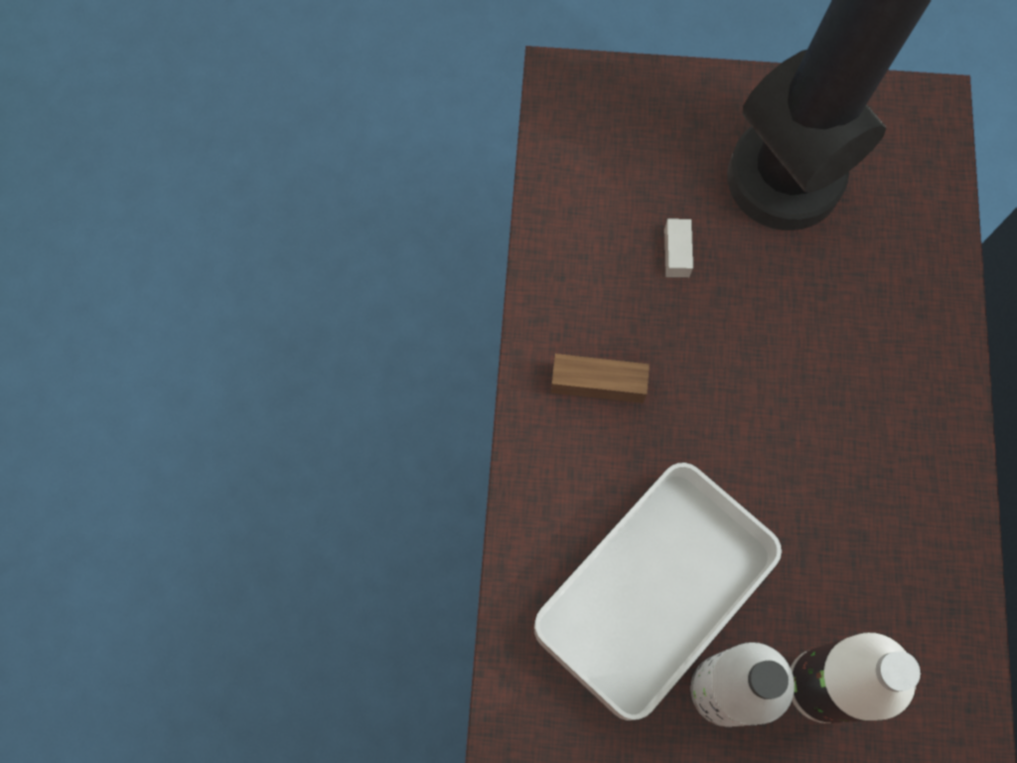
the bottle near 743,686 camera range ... 35in
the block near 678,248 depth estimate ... 46in
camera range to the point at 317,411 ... 77in
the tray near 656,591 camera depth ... 42in
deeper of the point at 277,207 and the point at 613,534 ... the point at 277,207
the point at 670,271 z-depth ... 46in
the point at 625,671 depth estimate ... 41in
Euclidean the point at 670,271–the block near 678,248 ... 1in
